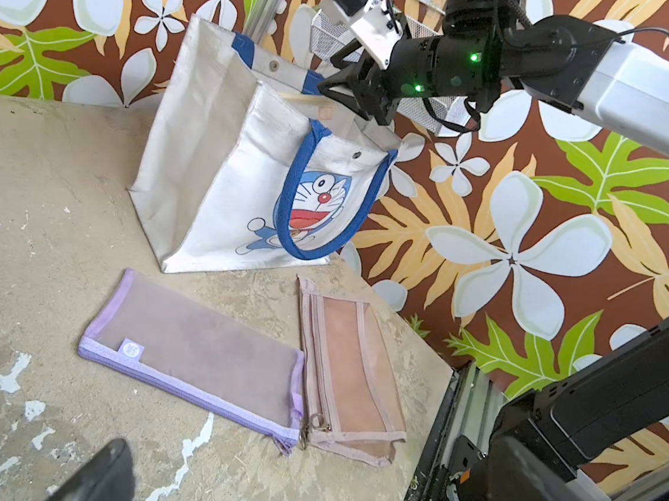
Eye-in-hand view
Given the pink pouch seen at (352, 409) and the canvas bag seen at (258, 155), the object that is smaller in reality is the pink pouch.
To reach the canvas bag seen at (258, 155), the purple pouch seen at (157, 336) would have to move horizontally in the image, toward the right.
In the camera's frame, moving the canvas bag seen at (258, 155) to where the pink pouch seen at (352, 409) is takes 0.104 m right, 0.266 m down and 0.018 m forward.
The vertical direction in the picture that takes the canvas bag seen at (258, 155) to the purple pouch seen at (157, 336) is down.
